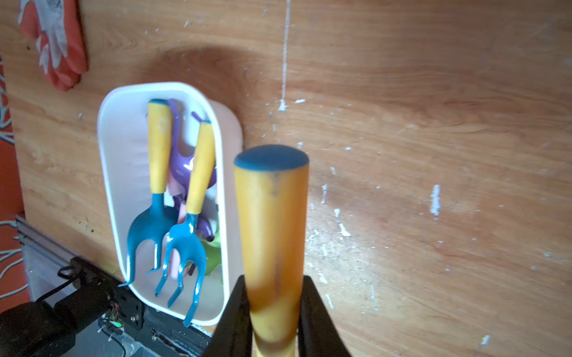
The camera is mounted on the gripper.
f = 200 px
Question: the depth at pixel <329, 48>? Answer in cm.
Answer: 19.4 cm.

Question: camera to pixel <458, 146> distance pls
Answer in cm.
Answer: 17.6 cm.

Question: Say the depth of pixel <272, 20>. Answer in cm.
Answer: 20.7 cm.

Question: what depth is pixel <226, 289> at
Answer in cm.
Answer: 20.7 cm.

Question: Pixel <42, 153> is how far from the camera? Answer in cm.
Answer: 38.6 cm.

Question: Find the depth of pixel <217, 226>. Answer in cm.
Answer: 26.9 cm.

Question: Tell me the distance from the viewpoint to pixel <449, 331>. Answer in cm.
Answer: 20.5 cm.

